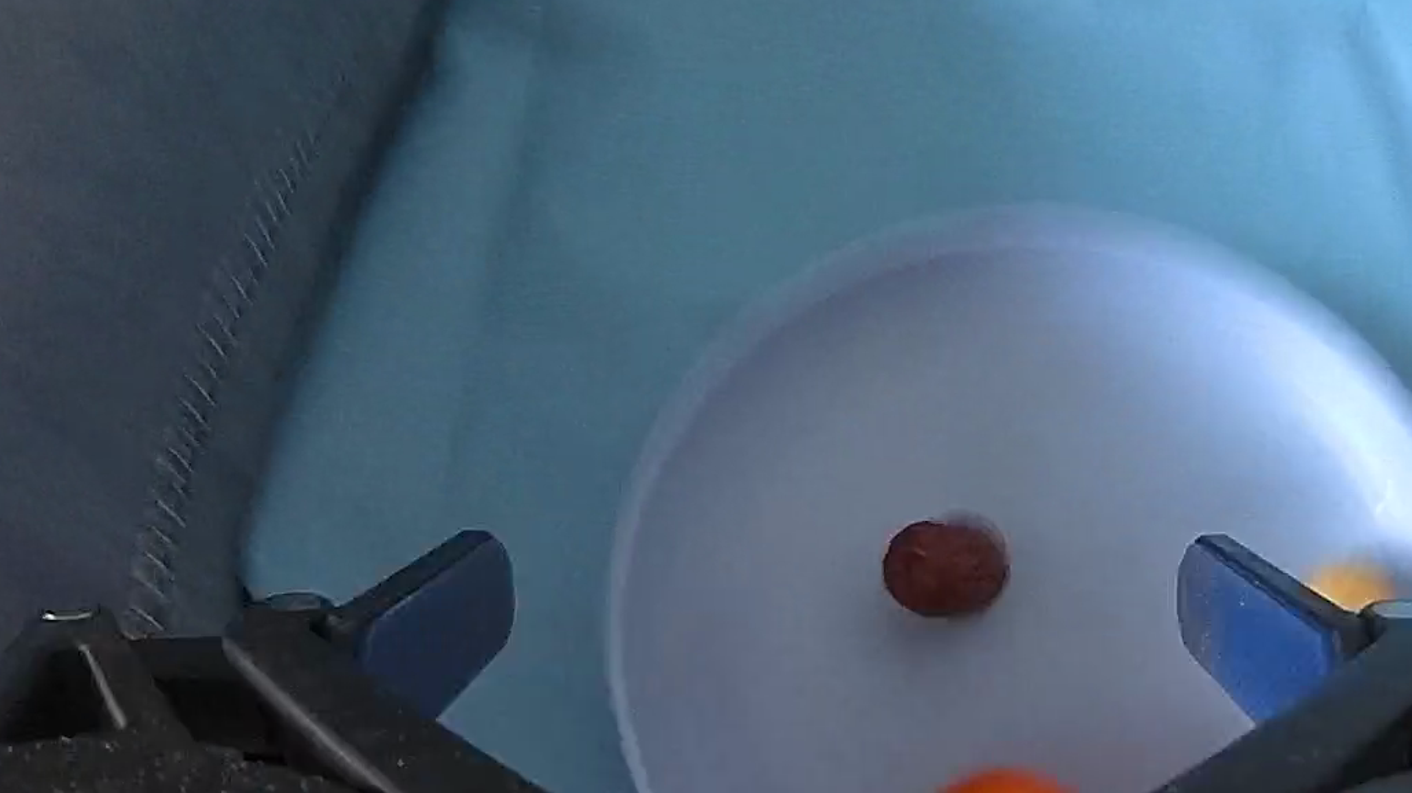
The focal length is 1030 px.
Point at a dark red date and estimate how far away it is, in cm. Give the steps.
Position in the image: (943, 565)
Endpoints: (881, 575), (1010, 563)
Apparent size = √((1010 - 881)² + (575 - 563)²) = 130 px
Real size ≈ 2.8 cm
Distance = focal length · real size / apparent size = 1030 · 2.8 / 130 = 22.2 cm
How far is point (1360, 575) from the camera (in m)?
0.21
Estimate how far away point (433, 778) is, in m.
0.07
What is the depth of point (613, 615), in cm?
19.0
